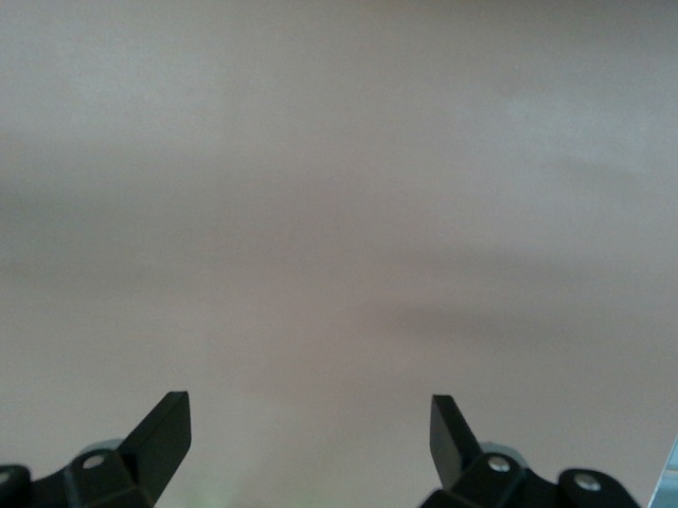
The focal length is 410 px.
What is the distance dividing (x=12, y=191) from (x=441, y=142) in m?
0.56

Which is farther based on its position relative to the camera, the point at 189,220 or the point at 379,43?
the point at 189,220

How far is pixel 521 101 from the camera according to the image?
0.52 m

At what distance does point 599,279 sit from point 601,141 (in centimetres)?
19.4

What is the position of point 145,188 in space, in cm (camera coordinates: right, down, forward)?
(-25.5, -8.7, 53.1)

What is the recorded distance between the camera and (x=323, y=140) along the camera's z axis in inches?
20.64

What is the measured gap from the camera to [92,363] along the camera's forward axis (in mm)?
590

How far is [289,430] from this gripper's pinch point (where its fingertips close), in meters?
0.52

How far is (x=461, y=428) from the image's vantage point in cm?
12.3

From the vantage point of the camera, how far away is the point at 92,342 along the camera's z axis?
0.58m

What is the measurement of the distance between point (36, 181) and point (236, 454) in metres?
0.48

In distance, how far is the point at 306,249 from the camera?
0.56m

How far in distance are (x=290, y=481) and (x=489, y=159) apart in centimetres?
57.3

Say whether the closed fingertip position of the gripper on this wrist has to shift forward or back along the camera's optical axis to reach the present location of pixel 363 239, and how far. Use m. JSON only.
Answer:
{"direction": "forward", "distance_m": 0.395}

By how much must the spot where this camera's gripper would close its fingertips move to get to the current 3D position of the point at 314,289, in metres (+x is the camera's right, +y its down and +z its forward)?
(-0.027, -0.013, 0.410)

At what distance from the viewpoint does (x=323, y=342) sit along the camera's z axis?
594 millimetres

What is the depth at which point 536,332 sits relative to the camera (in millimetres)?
603

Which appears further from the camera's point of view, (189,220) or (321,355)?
(321,355)

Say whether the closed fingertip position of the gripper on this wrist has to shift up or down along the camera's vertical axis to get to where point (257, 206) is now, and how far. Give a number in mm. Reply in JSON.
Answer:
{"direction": "up", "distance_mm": 124}

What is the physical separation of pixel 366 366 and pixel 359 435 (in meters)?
0.12

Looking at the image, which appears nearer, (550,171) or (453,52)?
(453,52)

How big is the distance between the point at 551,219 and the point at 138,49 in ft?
1.88

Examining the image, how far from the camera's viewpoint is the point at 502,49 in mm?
504

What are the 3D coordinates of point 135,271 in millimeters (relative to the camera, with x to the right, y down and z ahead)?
(-282, 22, 558)

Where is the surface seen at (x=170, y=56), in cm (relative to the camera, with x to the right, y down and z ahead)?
(-20.8, -24.2, 49.3)
